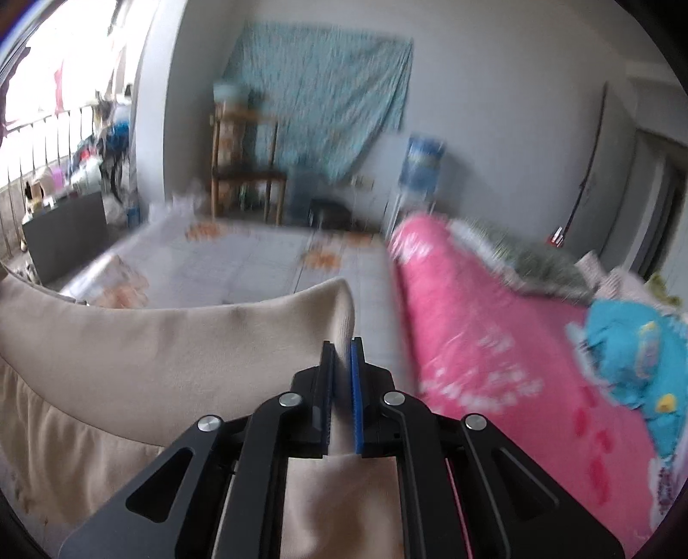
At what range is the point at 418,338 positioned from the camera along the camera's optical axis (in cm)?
37.6

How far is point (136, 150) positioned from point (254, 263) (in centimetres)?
166.7

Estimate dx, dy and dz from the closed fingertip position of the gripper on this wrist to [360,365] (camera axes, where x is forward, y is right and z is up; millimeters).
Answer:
(-32, 6, 6)

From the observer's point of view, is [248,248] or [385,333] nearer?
[385,333]

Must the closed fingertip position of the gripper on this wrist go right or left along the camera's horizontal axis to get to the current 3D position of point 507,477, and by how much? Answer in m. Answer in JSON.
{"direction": "right", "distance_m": 0.043}

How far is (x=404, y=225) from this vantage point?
0.73 m

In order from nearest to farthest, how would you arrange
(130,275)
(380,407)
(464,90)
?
(380,407) < (130,275) < (464,90)

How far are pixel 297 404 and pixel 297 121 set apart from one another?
6.461ft

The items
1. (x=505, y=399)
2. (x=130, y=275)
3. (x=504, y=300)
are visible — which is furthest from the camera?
(x=504, y=300)

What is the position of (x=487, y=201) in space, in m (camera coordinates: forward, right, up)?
(1.803, 1.170, 0.664)

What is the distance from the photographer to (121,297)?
31.4 centimetres

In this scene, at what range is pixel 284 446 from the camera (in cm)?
6.1

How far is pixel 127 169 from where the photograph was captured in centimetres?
138.9

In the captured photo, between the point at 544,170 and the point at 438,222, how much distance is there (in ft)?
6.15

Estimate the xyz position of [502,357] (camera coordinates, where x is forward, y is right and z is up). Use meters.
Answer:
(0.314, 0.228, -0.103)

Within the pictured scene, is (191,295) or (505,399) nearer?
(505,399)

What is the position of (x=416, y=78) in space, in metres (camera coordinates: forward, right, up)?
(1.368, 0.527, 1.427)

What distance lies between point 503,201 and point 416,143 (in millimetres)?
915

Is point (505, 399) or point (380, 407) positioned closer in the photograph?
point (380, 407)

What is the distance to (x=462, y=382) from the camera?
0.28 meters

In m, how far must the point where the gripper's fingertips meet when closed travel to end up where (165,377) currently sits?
0.12

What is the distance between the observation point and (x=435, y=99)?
56.81 inches

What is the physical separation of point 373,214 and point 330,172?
0.46 meters

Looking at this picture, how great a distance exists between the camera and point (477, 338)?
1.112 feet

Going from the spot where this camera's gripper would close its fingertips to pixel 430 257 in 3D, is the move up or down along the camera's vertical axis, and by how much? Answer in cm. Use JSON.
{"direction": "up", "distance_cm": 9.1}

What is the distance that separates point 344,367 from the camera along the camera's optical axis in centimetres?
10.8

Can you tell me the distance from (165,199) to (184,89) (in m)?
0.76
